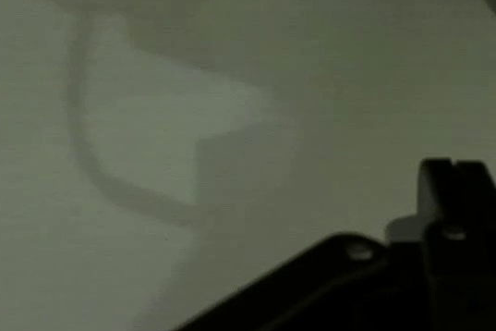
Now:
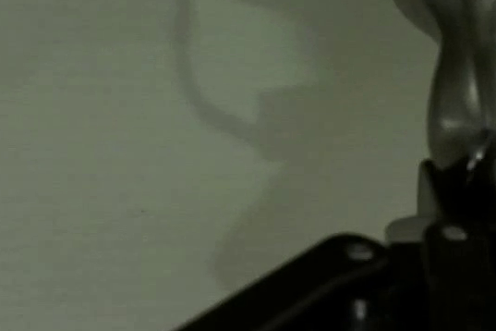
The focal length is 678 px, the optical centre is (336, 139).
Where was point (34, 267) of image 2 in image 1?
[35, 310]
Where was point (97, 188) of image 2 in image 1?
[110, 215]
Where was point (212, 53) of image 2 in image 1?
[240, 63]
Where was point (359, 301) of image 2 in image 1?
on the gripper
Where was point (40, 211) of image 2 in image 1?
[43, 243]
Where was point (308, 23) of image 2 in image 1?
[343, 32]
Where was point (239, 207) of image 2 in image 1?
[271, 235]
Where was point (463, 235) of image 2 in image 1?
on the gripper
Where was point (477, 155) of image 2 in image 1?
moved
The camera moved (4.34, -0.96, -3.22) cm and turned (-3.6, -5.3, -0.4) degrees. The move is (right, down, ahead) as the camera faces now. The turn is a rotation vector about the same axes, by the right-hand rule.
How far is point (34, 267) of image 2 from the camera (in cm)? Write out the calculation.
Same point in image 1: (35, 310)
Lens distortion: small
Without the rotation = (35, 310) rotated by (3.6, 5.3, 0.4) degrees = (110, 258)
Disparity in x = 110 - 34 = 76 px
Pixels from centre = 110 - 336 = -226 px
Depth = (focal length * move right - pixels from centre * move ahead) / disparity = (678 * 4.34 - (-226) * (-3.22)) / 76 = (2942.52 - 727.72) / 76 = 2214.8 / 76 = 29.1 cm
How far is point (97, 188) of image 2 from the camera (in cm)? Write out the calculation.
Same point in image 1: (110, 215)
Lens distortion: small
Without the rotation = (110, 215) rotated by (3.6, 5.3, 0.4) degrees = (178, 169)
Disparity in x = 178 - 97 = 81 px
Pixels from centre = 178 - 336 = -158 px
Depth = (focal length * move right - pixels from centre * move ahead) / disparity = (678 * 4.34 - (-158) * (-3.22)) / 81 = (2942.52 - 508.76) / 81 = 2433.76 / 81 = 30.0 cm
